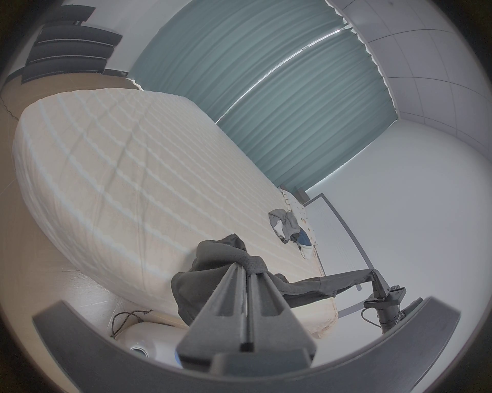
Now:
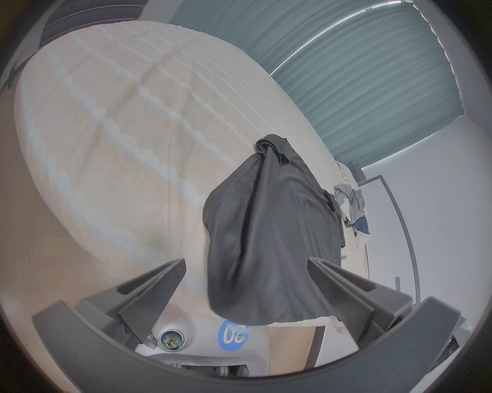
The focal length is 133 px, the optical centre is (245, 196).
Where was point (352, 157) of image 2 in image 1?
[296, 182]
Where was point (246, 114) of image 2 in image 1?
[182, 175]
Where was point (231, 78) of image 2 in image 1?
[174, 145]
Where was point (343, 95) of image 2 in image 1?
[280, 133]
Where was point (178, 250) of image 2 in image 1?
[143, 253]
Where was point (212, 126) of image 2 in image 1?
[158, 190]
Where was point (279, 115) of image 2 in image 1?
[213, 166]
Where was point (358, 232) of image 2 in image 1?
[301, 246]
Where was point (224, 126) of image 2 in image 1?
[165, 189]
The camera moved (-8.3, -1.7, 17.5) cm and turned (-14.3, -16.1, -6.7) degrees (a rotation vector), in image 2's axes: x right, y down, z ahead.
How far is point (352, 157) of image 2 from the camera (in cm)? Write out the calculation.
In image 1: (296, 182)
Lens distortion: too large to triangulate
Estimated depth ≈ 149.1 cm
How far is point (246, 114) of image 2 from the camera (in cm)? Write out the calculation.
In image 1: (182, 175)
Lens distortion: too large to triangulate
Estimated depth ≈ 27.6 cm
